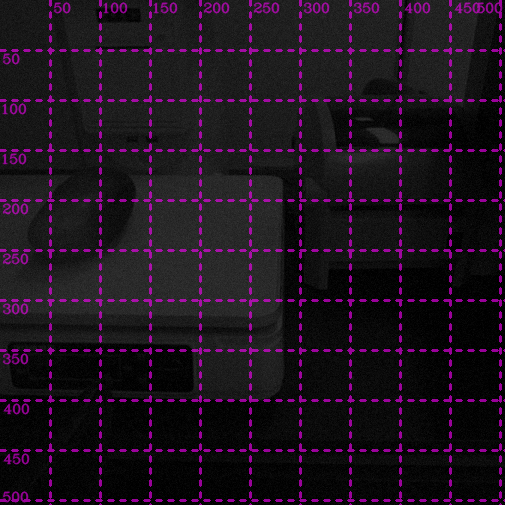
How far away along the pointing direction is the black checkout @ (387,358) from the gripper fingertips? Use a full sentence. The remaining forward travel before the fingers are even with the black checkout @ (387,358) is 277 millimetres.
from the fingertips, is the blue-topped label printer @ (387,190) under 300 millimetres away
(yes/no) No.
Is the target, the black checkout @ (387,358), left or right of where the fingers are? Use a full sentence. From the hand's current position, the black checkout @ (387,358) is to the right.
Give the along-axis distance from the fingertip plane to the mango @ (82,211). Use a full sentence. The forward offset of the mango @ (82,211) from the gripper's fingertips along the gripper's axis is 287 millimetres.
